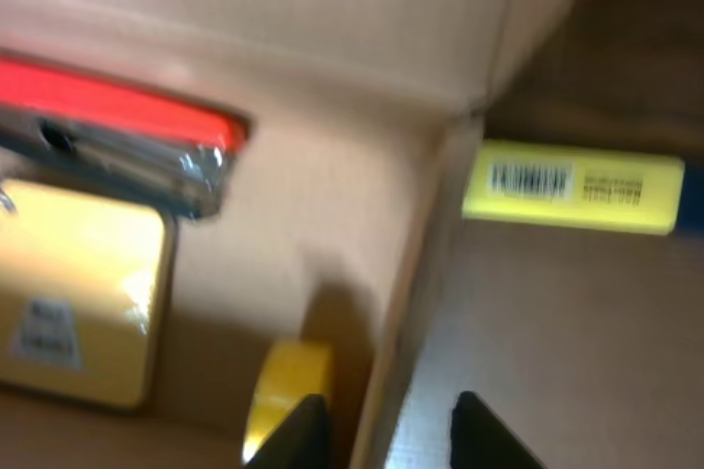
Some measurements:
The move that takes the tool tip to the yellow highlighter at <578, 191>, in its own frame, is 7 cm right, 2 cm up and 9 cm forward.
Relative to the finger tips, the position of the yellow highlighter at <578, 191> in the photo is higher.
